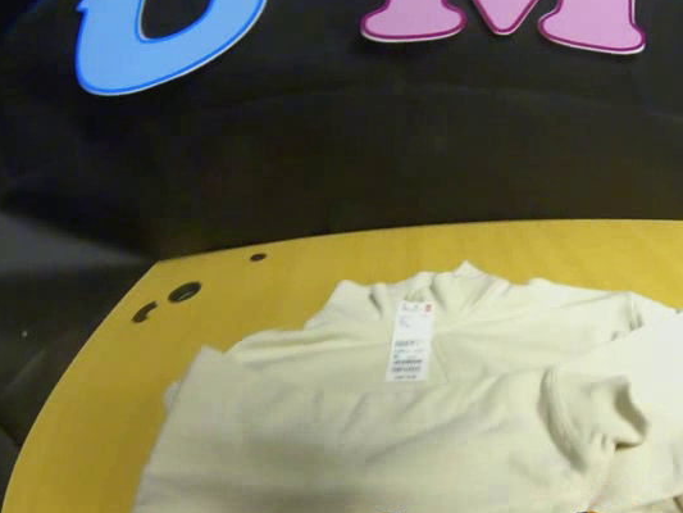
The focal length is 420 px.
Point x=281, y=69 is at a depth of 46.7 cm.
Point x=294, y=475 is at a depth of 24.0 cm.
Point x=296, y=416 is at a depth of 30.1 cm.
